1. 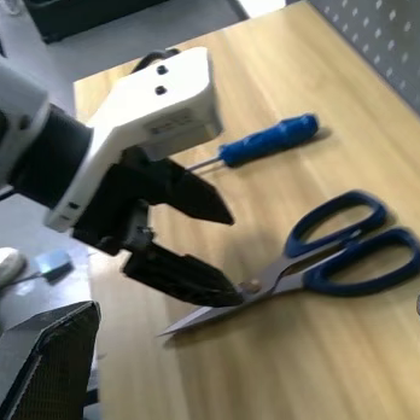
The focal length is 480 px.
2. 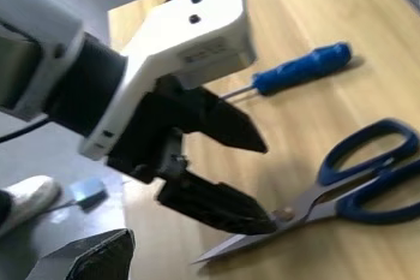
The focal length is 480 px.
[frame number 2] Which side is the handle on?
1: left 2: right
2
